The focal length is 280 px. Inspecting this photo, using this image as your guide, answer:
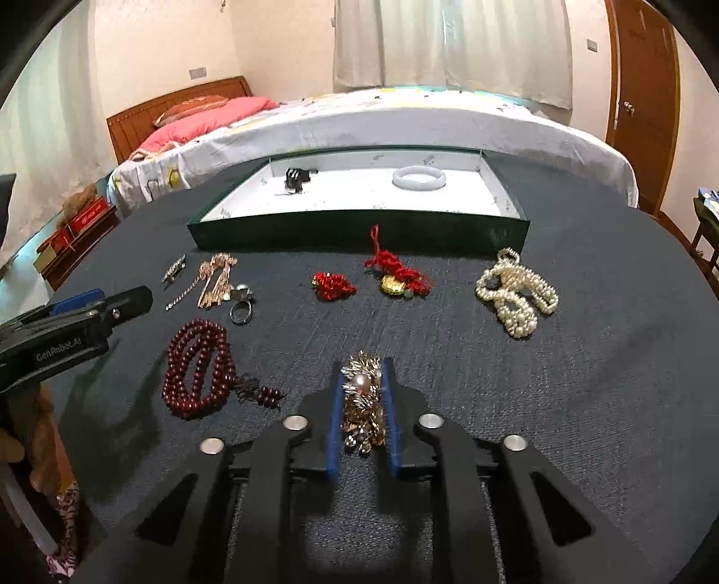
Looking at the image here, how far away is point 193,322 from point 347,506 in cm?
16.0

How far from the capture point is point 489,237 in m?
0.196

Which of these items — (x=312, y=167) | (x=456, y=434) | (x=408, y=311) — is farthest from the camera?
(x=312, y=167)

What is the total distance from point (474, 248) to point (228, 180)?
1.619 feet

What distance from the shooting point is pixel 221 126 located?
1.055 m

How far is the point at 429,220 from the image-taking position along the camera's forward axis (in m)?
0.197

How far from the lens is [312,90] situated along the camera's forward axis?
5.341 feet

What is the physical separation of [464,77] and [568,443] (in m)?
1.961

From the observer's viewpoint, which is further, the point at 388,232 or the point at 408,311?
the point at 388,232

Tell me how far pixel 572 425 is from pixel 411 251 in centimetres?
17.1

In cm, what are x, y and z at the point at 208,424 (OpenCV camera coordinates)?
(-8.8, 7.0, 12.8)

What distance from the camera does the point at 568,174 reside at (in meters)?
0.397

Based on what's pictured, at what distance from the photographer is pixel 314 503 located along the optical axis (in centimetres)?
9.8

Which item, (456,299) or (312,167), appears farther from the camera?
(312,167)

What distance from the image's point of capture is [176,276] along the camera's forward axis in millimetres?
235

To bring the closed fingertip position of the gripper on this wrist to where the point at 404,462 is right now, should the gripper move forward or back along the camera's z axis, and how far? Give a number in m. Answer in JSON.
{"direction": "back", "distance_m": 0.065}

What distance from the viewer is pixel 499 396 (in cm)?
12.5

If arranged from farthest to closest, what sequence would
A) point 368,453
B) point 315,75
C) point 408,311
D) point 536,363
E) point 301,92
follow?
point 301,92
point 315,75
point 408,311
point 536,363
point 368,453

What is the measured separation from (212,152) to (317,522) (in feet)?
2.980

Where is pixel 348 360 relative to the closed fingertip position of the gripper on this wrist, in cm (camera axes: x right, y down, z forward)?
(-0.9, -0.3, 2.2)

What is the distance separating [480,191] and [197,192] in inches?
19.38

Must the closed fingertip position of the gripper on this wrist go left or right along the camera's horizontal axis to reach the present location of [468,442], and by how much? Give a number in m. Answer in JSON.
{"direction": "right", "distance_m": 0.029}

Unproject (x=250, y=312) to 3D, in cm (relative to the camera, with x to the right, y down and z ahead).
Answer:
(-7.8, 0.8, 18.2)

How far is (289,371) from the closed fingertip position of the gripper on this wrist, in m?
0.048

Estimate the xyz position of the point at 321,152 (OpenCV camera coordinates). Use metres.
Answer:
(-0.061, -0.220, 0.365)

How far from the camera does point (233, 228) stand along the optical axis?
0.233 m

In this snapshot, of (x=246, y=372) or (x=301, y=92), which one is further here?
(x=301, y=92)
